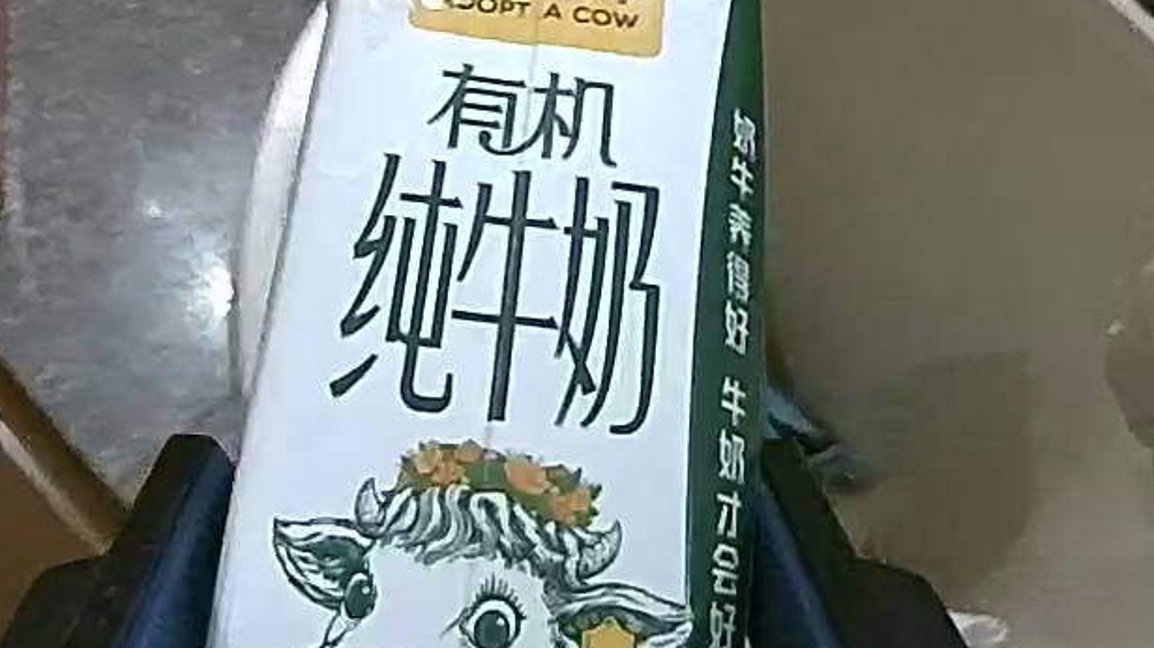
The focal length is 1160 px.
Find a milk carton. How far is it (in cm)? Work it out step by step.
Pixel: (508, 394)
Edges: (245, 378), (752, 444)
Size in pixels = √((752 − 245)² + (444 − 378)²) = 511 px
Real size ≈ 4.7 cm
Depth = focal length × real size / size in pixels = 1160 × 4.7 / 511 = 10.7 cm
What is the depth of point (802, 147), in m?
0.363
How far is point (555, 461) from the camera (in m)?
0.099
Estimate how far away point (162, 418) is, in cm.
64.9
